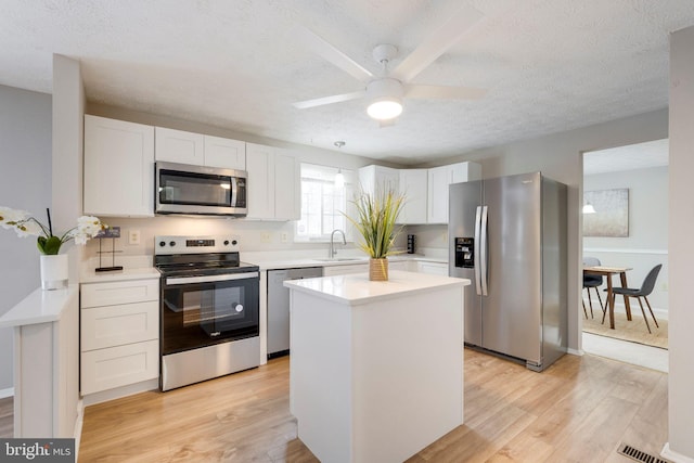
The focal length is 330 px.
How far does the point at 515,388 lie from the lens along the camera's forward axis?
103 inches

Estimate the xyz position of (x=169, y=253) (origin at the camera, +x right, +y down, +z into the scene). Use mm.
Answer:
(-1654, 202, 3037)

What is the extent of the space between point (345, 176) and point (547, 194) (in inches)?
95.0

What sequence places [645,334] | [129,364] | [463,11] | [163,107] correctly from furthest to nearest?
[645,334] > [163,107] > [129,364] > [463,11]

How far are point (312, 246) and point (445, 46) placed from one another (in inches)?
121

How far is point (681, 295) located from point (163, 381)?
3457 mm

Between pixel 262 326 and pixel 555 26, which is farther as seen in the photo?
pixel 262 326

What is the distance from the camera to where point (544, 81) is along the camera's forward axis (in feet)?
7.84

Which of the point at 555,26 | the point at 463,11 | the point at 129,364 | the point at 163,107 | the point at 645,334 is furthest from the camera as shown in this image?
the point at 645,334

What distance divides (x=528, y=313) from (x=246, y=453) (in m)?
2.59

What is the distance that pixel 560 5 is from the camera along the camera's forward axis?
1.59m

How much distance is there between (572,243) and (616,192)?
3.02m

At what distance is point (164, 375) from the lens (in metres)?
2.54

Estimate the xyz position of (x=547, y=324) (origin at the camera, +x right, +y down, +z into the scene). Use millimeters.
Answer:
(1864, 869, 3033)

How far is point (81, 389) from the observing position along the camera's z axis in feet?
7.51

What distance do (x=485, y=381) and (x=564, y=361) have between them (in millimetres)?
1074

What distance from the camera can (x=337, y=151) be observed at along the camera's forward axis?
4379 mm

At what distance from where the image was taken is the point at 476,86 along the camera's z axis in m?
2.43

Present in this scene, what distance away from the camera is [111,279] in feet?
7.73

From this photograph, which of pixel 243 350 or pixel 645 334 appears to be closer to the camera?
pixel 243 350

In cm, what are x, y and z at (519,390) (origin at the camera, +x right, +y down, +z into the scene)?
(137, 127, 259)

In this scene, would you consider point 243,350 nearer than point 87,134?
No

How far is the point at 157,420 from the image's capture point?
218 centimetres
